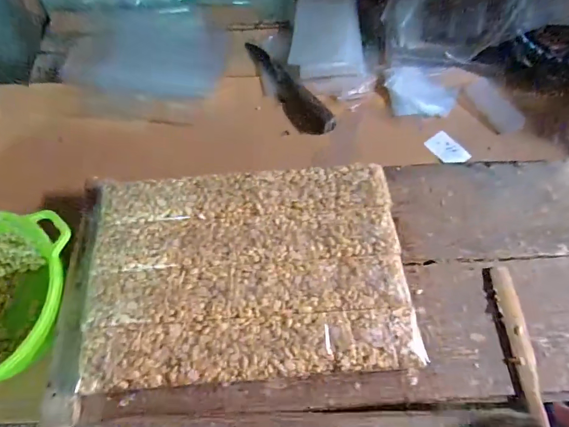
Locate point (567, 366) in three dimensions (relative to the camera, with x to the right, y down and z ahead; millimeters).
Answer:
(324, 175, 433)

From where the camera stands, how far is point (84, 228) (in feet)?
1.650

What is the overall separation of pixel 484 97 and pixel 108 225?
61.7 cm

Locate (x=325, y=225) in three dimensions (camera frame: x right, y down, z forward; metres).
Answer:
(0.051, 0.015, 0.471)

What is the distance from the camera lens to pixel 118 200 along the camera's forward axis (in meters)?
0.491

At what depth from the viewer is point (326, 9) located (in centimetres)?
72.5

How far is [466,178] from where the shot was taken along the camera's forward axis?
53.2 cm

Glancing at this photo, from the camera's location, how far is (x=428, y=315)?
0.459m

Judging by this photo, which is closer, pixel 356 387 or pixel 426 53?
pixel 356 387

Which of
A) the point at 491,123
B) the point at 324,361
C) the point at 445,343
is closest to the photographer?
the point at 324,361

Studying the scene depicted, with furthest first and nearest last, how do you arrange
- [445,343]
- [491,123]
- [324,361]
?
1. [491,123]
2. [445,343]
3. [324,361]

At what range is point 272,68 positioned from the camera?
686 millimetres

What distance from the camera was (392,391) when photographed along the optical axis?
0.423 metres

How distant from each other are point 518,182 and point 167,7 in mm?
709

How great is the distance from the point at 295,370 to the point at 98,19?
0.742 metres

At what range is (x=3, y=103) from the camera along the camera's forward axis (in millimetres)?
643

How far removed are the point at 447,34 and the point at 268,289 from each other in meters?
0.543

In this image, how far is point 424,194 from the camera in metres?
0.528

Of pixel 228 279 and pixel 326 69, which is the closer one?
pixel 228 279

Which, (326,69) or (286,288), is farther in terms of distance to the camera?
(326,69)

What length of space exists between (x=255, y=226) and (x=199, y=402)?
208 mm

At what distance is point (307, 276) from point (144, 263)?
0.194m

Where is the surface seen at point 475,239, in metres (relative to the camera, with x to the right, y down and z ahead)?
(0.254, 0.034, 0.504)
